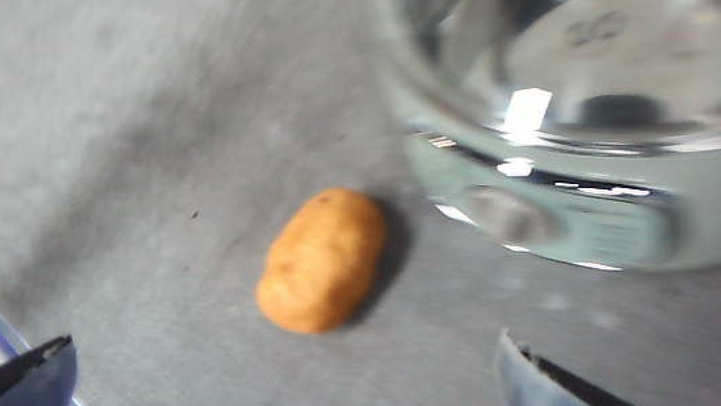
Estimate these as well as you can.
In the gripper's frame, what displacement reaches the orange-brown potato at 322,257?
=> Right by 1.4 centimeters, down by 6.2 centimeters, forward by 19.6 centimeters.
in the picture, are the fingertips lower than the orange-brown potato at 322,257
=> Yes.
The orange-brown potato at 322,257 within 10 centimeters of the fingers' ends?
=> No.
